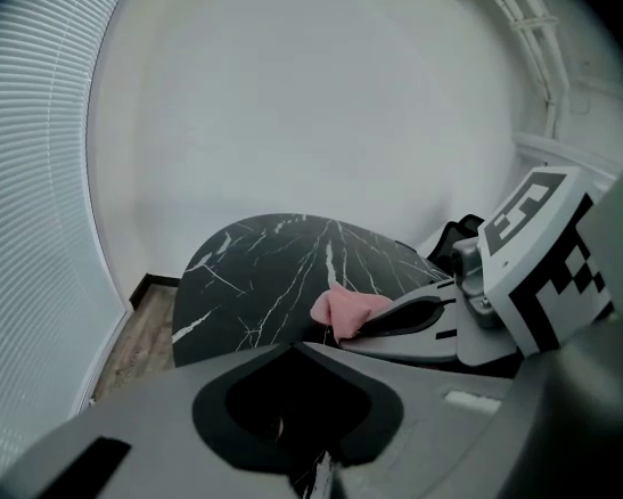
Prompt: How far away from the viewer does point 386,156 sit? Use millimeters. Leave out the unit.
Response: 851

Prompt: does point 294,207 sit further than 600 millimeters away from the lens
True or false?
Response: True.

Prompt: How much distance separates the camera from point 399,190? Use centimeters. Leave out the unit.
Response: 97.5

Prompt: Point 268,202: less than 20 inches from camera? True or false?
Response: False.

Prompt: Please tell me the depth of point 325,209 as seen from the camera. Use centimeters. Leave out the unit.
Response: 91.6

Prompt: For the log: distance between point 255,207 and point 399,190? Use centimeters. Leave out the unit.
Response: 84.0

